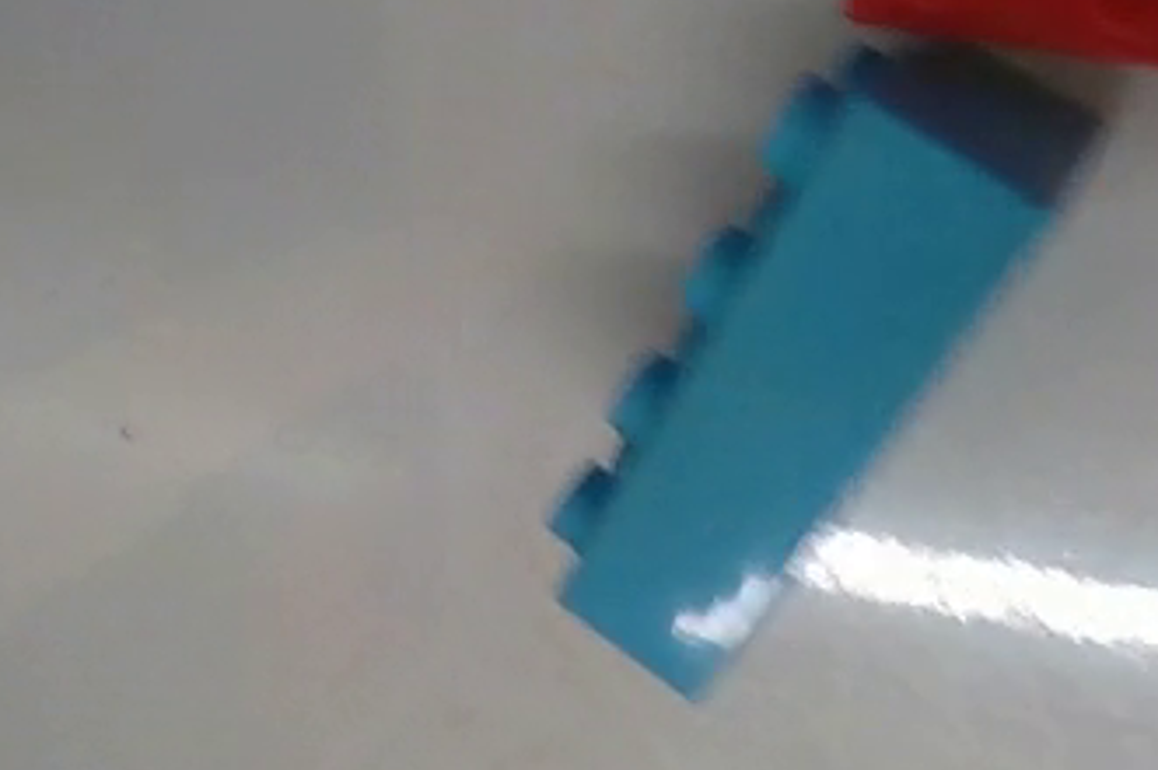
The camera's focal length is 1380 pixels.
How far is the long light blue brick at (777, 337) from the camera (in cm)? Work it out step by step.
Actual span ≈ 2.2 cm
Endpoints: (691, 287), (902, 411)
Span in the image = sqrt((902 - 691)^2 + (411 - 287)^2) = 245 px
Depth = focal length * actual span / span in the image = 1380 * 2.2 / 245 = 12.4 cm
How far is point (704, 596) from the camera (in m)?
0.140
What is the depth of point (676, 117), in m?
0.152
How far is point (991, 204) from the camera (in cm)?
11.1
